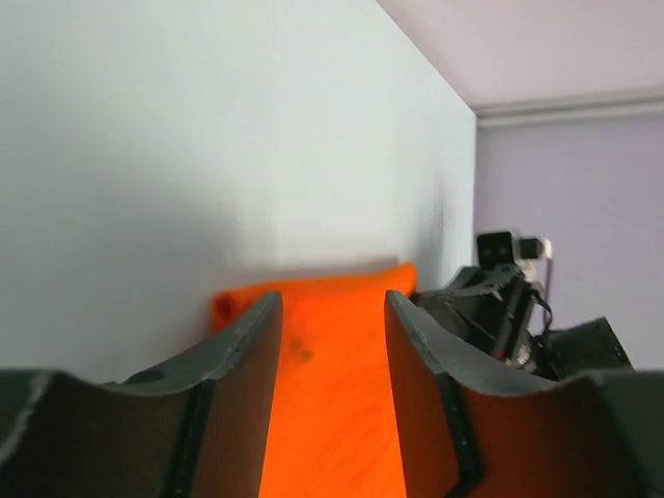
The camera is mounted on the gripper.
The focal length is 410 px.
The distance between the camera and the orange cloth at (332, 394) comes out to 0.208m.
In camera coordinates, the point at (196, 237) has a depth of 0.138m.
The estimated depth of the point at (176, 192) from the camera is 0.130m.
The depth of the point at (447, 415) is 0.069m.
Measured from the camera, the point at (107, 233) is 0.110m away.
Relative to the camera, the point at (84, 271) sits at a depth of 0.105m.
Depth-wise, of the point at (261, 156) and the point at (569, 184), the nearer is the point at (261, 156).
